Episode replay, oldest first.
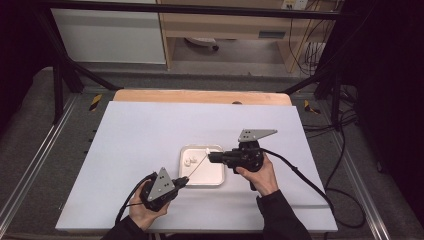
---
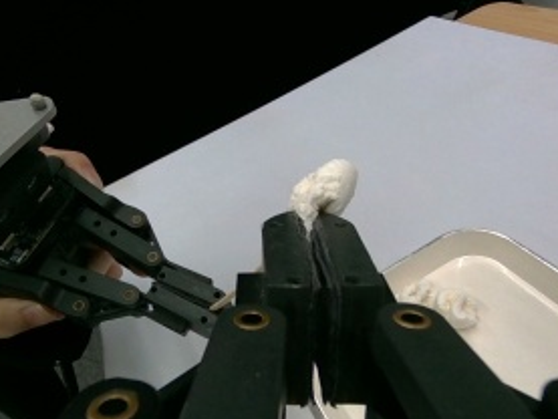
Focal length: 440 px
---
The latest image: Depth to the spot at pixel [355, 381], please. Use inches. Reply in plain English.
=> The depth is 3in.
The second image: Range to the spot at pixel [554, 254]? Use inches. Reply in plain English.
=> About 11in.
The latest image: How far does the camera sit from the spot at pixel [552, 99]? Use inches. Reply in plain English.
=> Close to 15in.
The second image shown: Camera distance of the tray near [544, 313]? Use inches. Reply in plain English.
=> It's 9in away.
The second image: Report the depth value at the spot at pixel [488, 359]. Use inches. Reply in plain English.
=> I'd estimate 9in.
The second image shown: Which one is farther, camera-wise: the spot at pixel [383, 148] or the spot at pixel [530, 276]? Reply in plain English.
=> The spot at pixel [383, 148] sits farther back.
